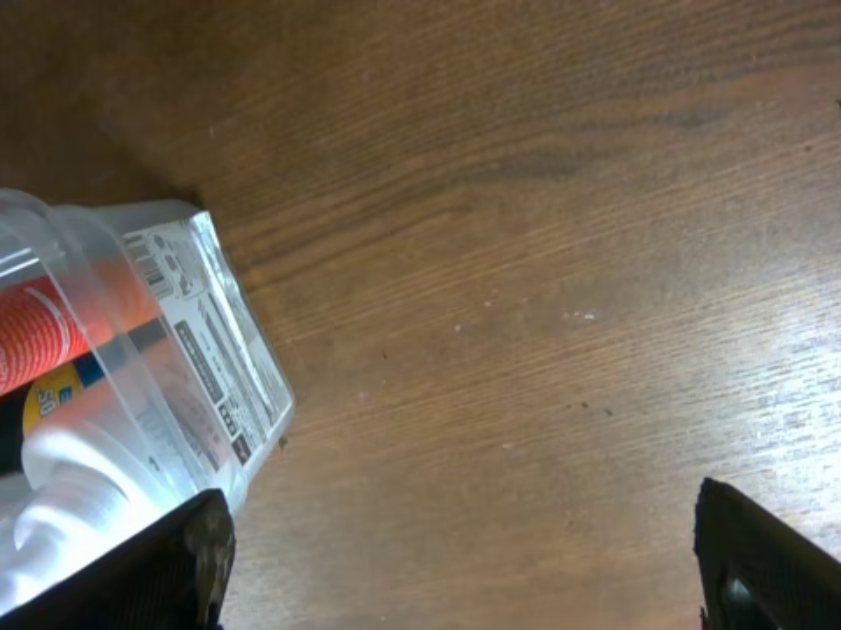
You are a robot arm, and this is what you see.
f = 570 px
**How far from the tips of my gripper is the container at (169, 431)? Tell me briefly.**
115 mm from the fingertips.

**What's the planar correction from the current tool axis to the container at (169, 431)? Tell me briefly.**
It's 84 mm left and 34 mm down.

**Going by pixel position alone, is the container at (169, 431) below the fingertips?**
No.

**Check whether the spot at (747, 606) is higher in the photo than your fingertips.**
No.

